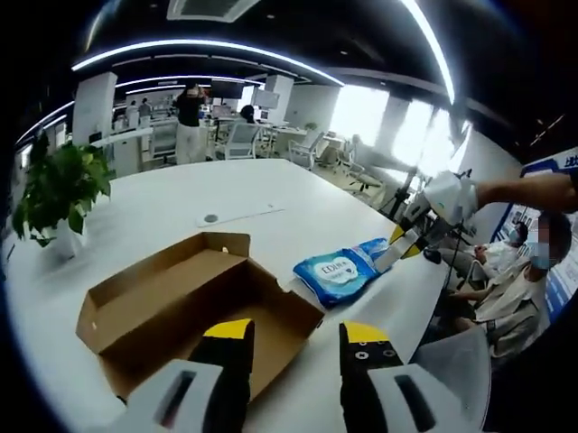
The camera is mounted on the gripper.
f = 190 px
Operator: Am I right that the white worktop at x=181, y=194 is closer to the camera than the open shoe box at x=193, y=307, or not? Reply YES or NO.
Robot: NO
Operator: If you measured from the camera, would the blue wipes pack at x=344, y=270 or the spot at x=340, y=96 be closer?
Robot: the blue wipes pack at x=344, y=270
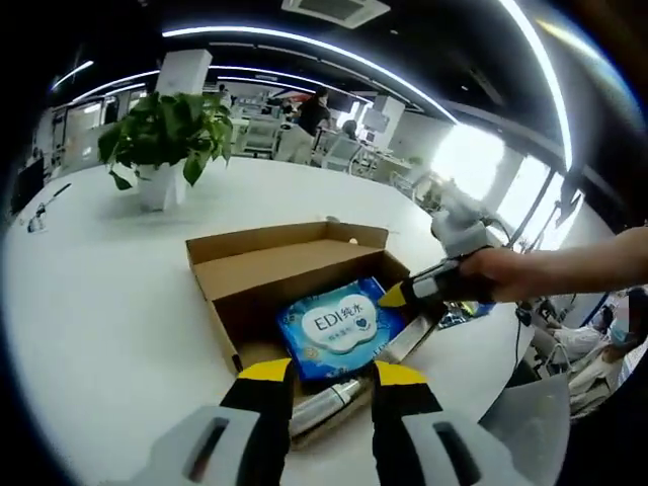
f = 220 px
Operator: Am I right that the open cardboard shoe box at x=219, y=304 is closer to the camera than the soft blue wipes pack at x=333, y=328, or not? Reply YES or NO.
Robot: YES
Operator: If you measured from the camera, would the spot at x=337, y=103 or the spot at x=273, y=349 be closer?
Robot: the spot at x=273, y=349
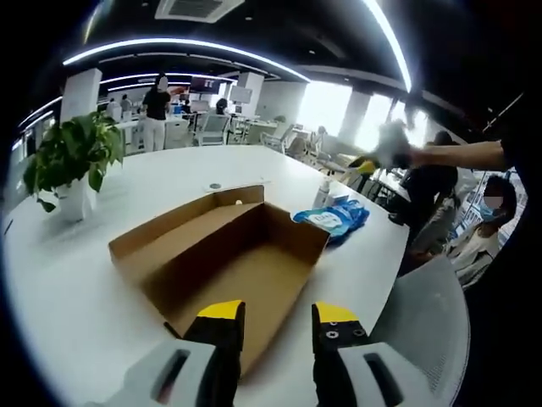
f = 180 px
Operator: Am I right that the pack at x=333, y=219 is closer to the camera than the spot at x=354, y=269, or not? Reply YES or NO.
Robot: NO
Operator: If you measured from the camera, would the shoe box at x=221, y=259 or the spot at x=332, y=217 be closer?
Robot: the shoe box at x=221, y=259
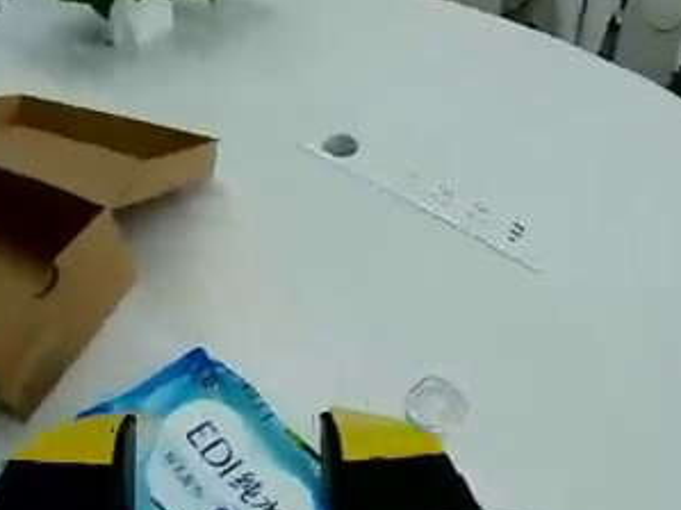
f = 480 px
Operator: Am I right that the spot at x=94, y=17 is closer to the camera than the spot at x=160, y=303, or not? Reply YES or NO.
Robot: NO
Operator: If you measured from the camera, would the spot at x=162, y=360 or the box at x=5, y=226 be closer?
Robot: the spot at x=162, y=360
